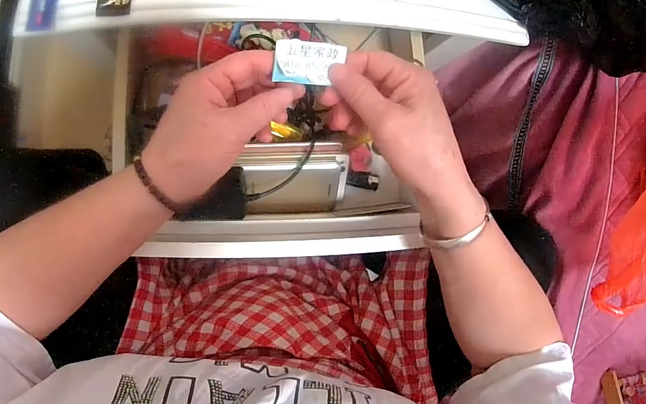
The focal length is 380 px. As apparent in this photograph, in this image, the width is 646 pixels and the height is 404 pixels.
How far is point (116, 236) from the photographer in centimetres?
22.4

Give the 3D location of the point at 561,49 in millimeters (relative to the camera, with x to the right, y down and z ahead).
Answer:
(281, -159, 346)

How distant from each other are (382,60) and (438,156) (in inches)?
3.08

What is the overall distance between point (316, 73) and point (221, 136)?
3.40 inches

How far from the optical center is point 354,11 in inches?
10.54

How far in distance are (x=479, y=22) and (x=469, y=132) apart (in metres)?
0.208

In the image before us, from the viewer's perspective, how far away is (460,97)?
494mm

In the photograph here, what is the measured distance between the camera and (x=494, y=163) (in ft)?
1.456

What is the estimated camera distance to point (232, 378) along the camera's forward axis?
242 millimetres

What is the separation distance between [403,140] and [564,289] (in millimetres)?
299

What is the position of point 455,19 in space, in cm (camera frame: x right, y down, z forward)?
(11.9, -15.1, 28.5)

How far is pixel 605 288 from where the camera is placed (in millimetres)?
251

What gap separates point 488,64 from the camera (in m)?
0.435

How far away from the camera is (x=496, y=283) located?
27.5cm

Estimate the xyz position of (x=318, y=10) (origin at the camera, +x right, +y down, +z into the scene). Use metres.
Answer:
(0.000, -0.144, 0.262)

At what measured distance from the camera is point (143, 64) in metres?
0.359
